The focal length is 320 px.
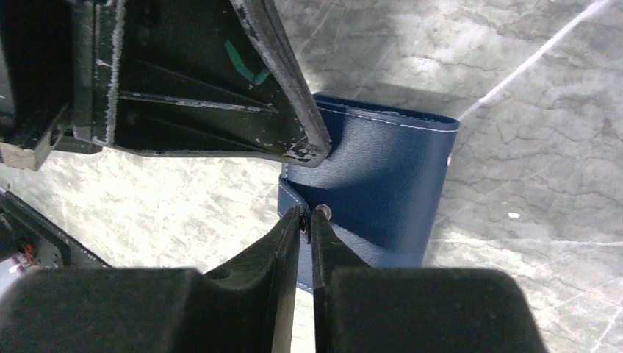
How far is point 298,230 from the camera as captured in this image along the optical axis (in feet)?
0.431

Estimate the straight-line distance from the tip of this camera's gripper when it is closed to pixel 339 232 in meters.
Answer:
0.019

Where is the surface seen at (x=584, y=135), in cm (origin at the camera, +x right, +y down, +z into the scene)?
(10.2, -1.5, 12.0)

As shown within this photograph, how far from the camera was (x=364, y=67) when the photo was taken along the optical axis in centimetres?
14.6

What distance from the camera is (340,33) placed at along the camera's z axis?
0.145 m

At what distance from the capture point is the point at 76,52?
0.075 m

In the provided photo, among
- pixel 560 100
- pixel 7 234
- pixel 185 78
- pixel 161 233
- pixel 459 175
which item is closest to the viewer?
pixel 185 78

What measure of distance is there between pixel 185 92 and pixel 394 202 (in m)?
0.092

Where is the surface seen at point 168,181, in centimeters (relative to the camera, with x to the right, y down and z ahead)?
(-11.3, 0.5, 24.2)

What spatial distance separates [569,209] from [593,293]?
0.042m

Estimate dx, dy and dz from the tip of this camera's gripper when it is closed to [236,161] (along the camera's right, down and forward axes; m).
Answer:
(-0.046, -0.027, 0.054)

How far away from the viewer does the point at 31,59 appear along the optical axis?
0.071 m

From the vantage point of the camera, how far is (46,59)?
75mm

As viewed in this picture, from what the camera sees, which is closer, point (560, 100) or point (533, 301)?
point (560, 100)

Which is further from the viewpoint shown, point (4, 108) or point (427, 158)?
point (427, 158)

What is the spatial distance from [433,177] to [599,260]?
0.080 m

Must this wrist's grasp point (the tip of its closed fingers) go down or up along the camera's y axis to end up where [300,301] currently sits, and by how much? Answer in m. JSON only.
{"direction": "down", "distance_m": 0.071}

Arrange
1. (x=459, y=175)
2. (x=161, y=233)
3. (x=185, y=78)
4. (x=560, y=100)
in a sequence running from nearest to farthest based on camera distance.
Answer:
(x=185, y=78) < (x=560, y=100) < (x=459, y=175) < (x=161, y=233)

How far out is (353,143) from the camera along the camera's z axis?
13.8 centimetres

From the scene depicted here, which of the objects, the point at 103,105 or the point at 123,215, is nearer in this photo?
the point at 103,105

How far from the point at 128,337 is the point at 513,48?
0.143m

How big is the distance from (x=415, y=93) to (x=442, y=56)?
0.060ft

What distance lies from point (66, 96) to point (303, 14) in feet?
0.341

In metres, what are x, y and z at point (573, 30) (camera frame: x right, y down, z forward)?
(0.090, -0.050, 0.110)

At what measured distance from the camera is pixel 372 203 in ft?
0.469

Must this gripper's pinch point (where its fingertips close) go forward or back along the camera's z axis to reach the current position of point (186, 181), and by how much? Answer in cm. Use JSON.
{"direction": "forward", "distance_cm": 8.3}

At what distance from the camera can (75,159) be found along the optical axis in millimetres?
293
